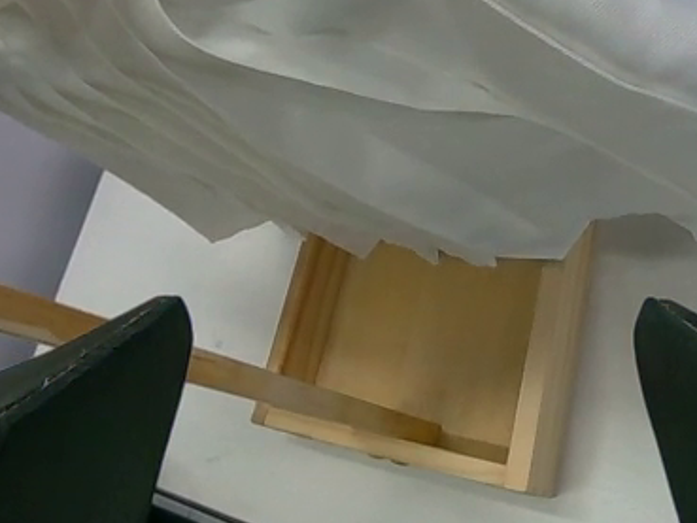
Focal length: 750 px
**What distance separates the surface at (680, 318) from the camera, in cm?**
about 11.8 cm

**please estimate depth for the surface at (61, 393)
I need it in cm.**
about 10.2 cm

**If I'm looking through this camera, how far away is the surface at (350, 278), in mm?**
about 649 mm

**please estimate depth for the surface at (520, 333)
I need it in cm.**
about 54.2 cm

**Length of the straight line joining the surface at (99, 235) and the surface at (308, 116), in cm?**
about 62.7 cm

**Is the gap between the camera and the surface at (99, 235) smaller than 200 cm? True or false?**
true

